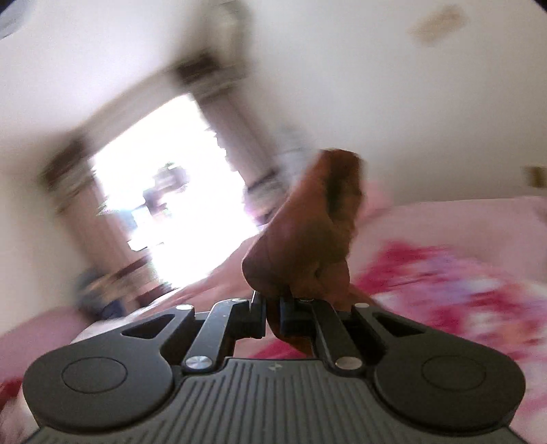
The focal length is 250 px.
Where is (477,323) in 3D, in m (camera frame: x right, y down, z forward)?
(0.260, 0.122, 0.233)

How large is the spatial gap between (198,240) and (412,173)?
2538mm

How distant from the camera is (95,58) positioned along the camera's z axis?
152.2cm

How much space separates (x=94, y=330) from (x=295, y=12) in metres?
2.581

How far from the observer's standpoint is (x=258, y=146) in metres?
2.497

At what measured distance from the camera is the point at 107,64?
169.9 centimetres

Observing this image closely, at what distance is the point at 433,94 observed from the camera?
824 millimetres

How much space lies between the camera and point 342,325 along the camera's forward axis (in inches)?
2.95

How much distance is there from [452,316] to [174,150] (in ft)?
10.455

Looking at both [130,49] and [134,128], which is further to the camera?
[134,128]

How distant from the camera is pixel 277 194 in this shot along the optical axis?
8.253ft

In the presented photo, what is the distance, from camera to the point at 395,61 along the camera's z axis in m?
0.877

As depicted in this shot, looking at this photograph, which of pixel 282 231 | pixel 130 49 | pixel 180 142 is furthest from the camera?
pixel 180 142

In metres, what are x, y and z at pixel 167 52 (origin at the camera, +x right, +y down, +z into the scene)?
(-1.152, -1.882, 2.065)

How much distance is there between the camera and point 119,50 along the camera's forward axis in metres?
1.629

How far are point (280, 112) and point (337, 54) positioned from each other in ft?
3.835

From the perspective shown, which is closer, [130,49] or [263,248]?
[263,248]

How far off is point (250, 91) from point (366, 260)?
2535 millimetres

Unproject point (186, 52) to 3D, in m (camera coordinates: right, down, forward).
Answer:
(-0.996, -1.988, 2.256)

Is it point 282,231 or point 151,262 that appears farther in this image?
point 151,262

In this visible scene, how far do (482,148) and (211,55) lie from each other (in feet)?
9.336

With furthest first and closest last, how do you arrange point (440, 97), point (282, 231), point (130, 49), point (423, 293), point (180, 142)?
point (180, 142) → point (130, 49) → point (440, 97) → point (423, 293) → point (282, 231)

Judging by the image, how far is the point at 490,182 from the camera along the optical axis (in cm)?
79.1
